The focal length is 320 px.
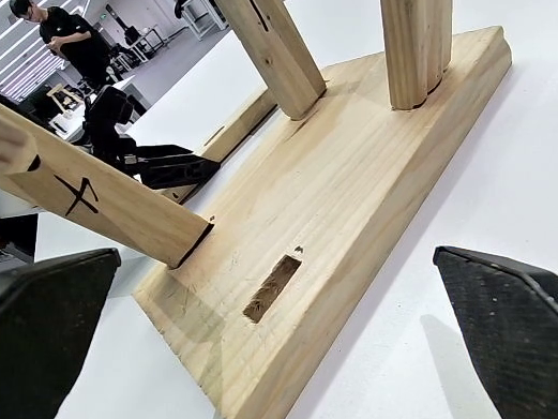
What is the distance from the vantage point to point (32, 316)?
0.059 m

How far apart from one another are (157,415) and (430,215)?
17.6 centimetres

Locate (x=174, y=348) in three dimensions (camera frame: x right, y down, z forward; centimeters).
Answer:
(-5.3, 7.0, 15.6)

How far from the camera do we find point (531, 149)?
0.485 feet

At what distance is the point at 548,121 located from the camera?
152 millimetres

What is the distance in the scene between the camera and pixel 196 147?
43.1 cm

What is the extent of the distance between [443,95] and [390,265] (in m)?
0.088

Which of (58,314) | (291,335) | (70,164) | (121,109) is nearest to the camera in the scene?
(58,314)

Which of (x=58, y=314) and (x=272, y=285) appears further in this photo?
(x=272, y=285)

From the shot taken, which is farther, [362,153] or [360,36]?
[360,36]

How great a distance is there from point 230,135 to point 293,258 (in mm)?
233

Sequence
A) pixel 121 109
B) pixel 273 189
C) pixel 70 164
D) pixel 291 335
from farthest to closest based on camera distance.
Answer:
pixel 121 109 > pixel 273 189 > pixel 70 164 > pixel 291 335

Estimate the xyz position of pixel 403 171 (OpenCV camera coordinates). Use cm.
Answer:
(5.5, -1.6, 14.9)

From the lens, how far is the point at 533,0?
0.217m

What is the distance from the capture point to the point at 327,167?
7.29 inches

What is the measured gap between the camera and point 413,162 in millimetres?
153

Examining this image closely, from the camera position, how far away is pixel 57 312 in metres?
0.066

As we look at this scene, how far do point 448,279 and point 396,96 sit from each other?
4.65 inches

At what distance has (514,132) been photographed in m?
0.159

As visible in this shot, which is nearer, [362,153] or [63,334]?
[63,334]

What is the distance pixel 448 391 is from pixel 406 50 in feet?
0.473

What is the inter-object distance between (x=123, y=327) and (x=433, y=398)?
229 mm

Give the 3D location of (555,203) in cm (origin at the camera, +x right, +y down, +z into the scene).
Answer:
(10.4, -0.2, 12.7)
